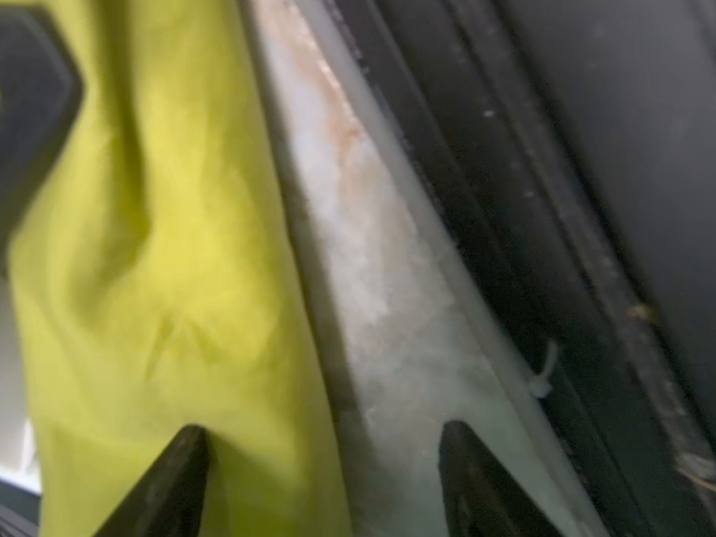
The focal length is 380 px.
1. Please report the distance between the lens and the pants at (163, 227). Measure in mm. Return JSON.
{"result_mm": 78}
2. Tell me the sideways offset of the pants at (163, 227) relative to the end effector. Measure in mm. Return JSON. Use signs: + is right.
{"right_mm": -33}
